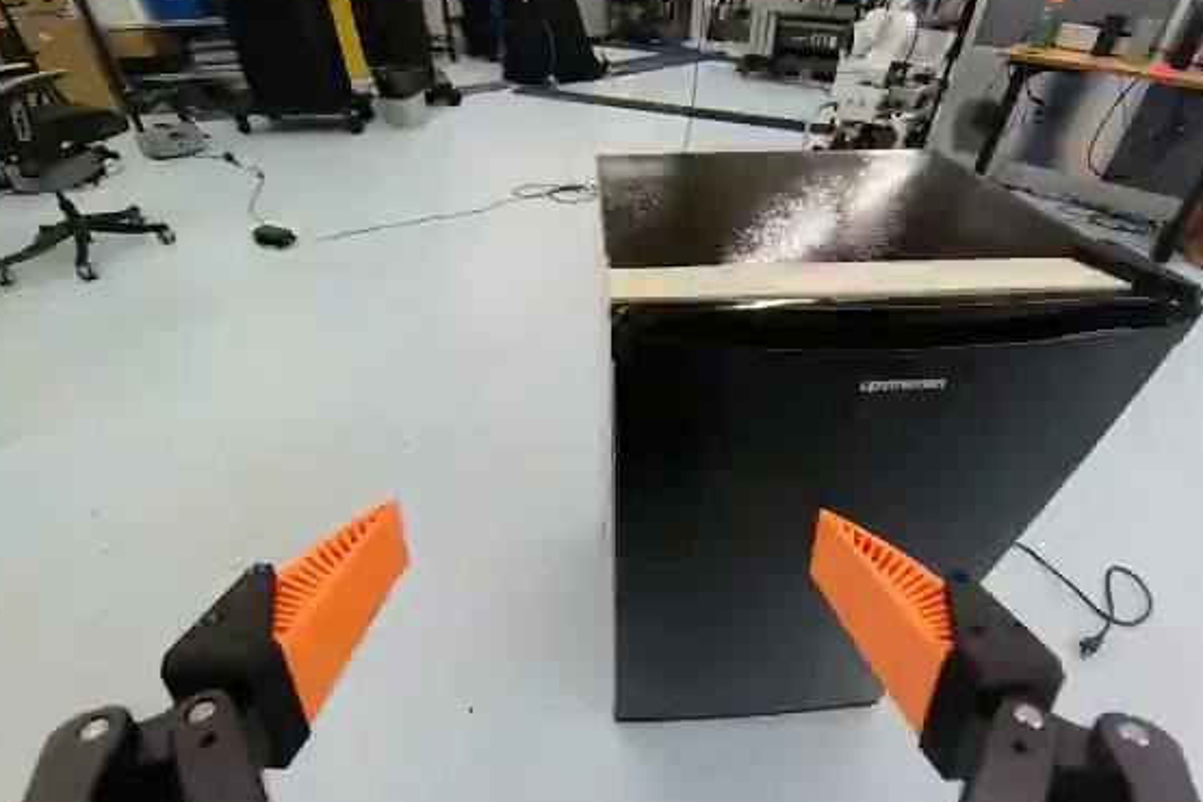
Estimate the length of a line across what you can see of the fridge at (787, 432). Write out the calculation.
Actual size ≈ 45.9 cm
Edge pixels: (612, 438), (1112, 423)
Size in the image = √((1112 − 612)² + (438 − 423)²) = 500 px
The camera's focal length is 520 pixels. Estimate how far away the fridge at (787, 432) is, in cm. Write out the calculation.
Depth = focal length × actual size / size in the image = 520 × 45.9 / 500 = 47.7 cm
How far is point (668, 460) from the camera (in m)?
0.47
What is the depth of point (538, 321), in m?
1.85
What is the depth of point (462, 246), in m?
2.35
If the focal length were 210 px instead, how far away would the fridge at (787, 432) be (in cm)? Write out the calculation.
Depth = focal length × actual size / size in the image = 210 × 45.9 / 500 = 19.3 cm
